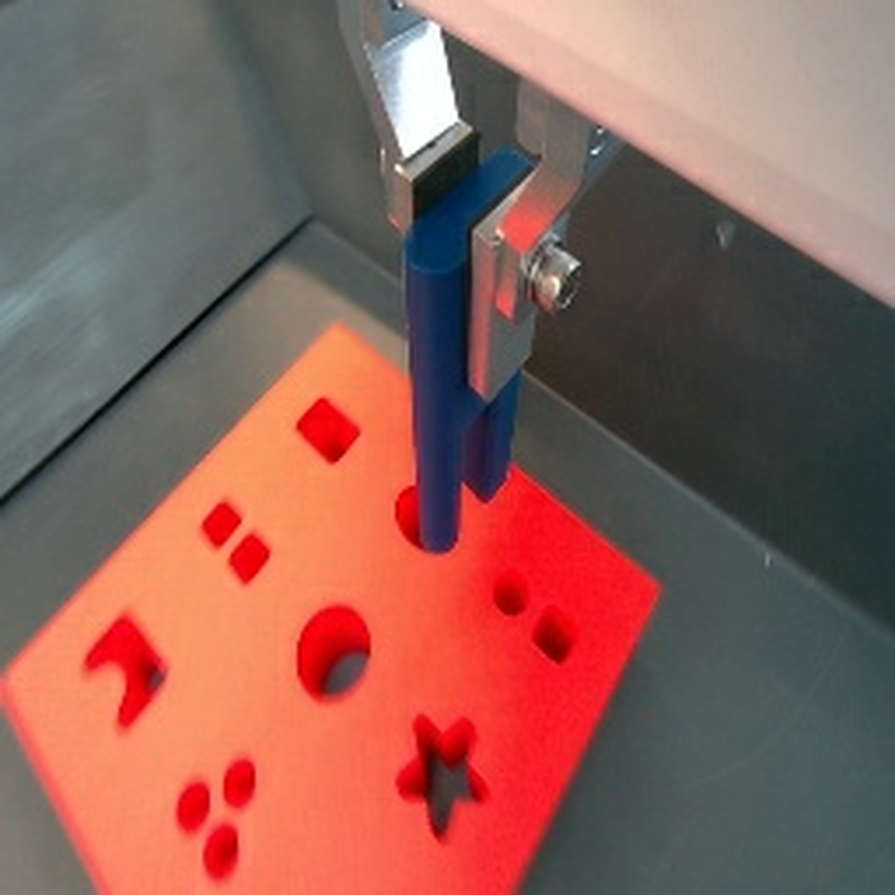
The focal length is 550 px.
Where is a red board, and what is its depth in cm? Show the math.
Pixel: (183, 714)
Endpoints: (134, 536), (530, 859)
Size in the image = sqrt((530 - 134)**2 + (859 - 536)**2) = 511 px
Physical size ~ 23.0 cm
Distance from the camera = focal length * physical size / size in the image = 550 * 23.0 / 511 = 24.8 cm
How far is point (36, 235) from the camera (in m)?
0.382
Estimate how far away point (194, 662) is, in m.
0.259
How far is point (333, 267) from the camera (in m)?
0.455
